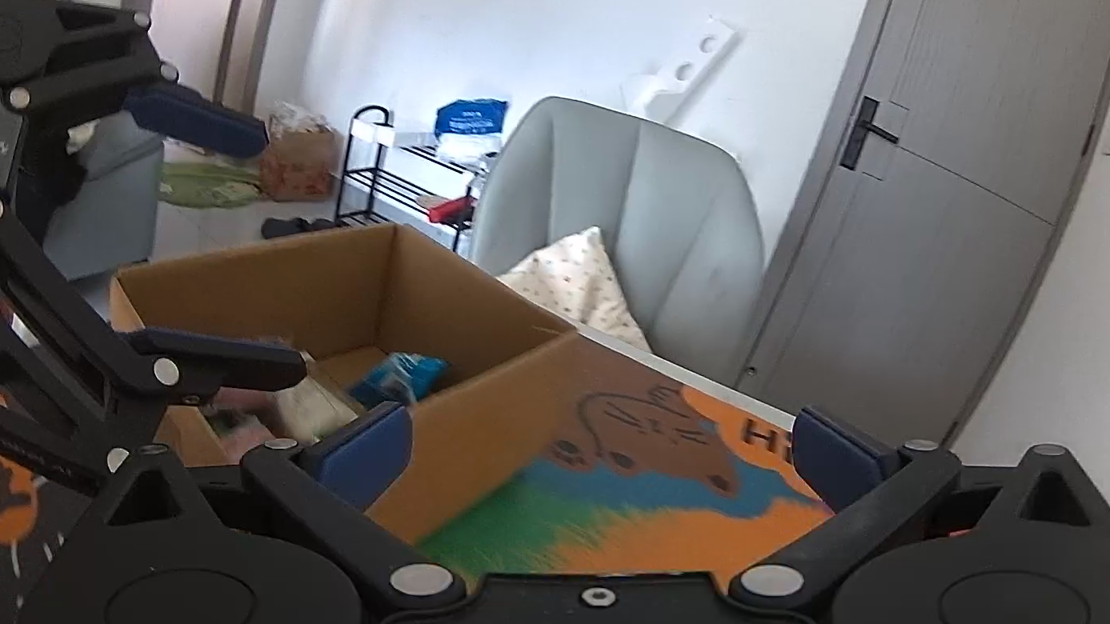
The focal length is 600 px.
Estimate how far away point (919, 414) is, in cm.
183.2
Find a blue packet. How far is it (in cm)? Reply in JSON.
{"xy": [405, 374], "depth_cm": 34.3}
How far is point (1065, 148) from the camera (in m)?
1.462
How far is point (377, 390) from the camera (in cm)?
33.1
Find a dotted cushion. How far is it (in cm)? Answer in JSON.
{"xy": [572, 282], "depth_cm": 91.4}
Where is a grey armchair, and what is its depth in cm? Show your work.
Location: (629, 192)
Edge pixels: (495, 164), (761, 284)
Span in the image = √((761 - 495)² + (284 - 164)²) = 292 px
True span ≈ 46.2 cm
Depth = focal length × true span / span in the image = 600 × 46.2 / 292 = 94.9 cm
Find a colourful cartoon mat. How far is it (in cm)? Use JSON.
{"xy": [662, 521], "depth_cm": 36.0}
